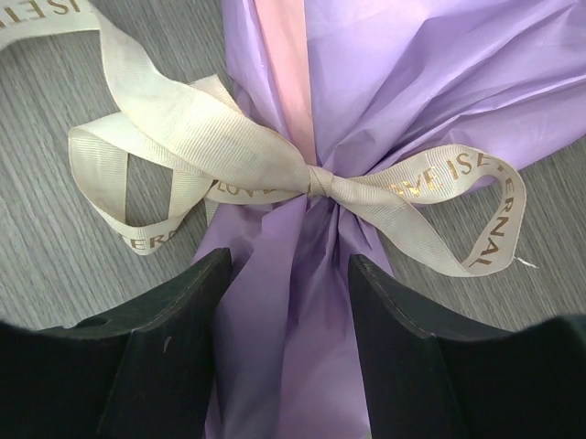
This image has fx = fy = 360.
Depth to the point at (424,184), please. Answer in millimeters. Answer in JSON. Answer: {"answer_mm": 148}
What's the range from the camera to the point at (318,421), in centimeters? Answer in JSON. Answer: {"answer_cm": 13.9}
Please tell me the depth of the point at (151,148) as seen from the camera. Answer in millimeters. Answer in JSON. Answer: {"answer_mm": 138}
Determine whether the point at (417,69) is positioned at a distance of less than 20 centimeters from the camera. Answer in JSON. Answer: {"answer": true}
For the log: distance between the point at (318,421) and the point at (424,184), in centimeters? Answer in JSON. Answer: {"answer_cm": 10.4}
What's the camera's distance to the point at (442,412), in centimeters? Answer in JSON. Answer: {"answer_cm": 6.3}
